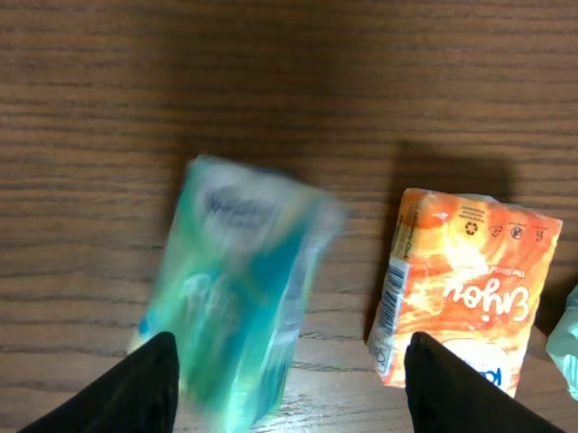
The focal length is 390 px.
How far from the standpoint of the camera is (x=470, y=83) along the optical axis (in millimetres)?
156

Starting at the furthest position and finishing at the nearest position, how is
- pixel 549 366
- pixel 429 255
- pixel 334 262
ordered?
1. pixel 549 366
2. pixel 334 262
3. pixel 429 255

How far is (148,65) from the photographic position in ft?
0.459

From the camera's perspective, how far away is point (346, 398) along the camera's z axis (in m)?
0.169

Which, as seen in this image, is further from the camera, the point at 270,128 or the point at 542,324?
the point at 542,324

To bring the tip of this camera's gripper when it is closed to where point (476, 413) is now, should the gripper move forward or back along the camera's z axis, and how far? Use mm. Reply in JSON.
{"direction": "back", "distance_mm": 34}

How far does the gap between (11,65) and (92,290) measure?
0.085 m

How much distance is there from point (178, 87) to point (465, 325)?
0.438ft

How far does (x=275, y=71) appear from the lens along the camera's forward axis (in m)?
0.146

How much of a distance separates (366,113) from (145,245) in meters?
0.099

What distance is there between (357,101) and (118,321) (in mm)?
126

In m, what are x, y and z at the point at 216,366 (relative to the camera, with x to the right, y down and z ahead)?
(-0.022, 0.045, 0.118)

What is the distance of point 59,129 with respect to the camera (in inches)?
5.48

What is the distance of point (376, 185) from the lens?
0.157 m

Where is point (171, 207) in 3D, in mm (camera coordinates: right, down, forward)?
(-45, -3, 148)

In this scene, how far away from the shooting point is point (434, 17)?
150mm

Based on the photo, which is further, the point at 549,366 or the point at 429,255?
the point at 549,366

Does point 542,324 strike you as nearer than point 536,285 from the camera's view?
No

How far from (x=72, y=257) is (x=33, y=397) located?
0.196 ft

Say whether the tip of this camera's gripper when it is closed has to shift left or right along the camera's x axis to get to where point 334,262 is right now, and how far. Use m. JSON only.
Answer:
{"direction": "right", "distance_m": 0.019}

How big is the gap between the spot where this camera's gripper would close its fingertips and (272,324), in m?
0.024

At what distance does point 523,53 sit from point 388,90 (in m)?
0.059

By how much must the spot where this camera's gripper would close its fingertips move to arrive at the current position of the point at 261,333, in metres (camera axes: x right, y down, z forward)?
(-0.007, 0.002, 0.023)

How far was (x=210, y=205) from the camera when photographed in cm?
12.5

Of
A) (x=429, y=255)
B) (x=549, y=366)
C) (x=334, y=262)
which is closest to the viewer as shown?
(x=429, y=255)

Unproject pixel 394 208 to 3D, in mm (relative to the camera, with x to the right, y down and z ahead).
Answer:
(43, -3, 159)

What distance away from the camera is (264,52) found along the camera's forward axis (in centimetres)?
14.4
